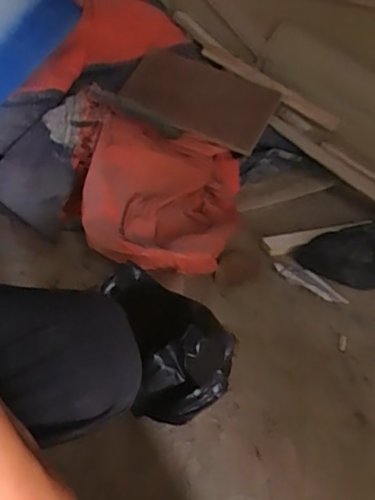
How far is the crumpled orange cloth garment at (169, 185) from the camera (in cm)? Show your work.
Endpoints: (85, 176), (236, 225)
Real span ≈ 30.5 cm
Span in the image = √((236 - 85)² + (225 - 176)²) = 159 px
Focal length ≈ 530 px
Depth = focal length × real span / span in the image = 530 × 30.5 / 159 = 101.7 cm
